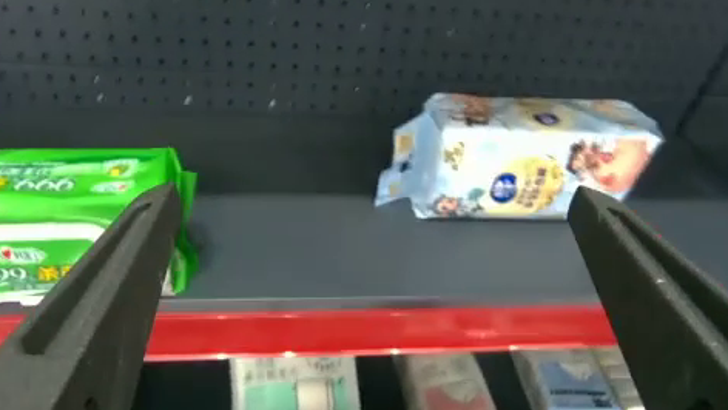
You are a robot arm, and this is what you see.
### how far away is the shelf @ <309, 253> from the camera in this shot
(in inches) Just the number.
17.5

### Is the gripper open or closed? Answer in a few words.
Wide open

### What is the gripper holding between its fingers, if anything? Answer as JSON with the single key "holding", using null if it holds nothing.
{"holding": null}

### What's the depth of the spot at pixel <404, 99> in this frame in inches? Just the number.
25.2

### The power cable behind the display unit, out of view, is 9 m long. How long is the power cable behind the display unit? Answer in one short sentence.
The power cable is 9 m long.

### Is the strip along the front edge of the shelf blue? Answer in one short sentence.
No, the strip along the front edge is red.

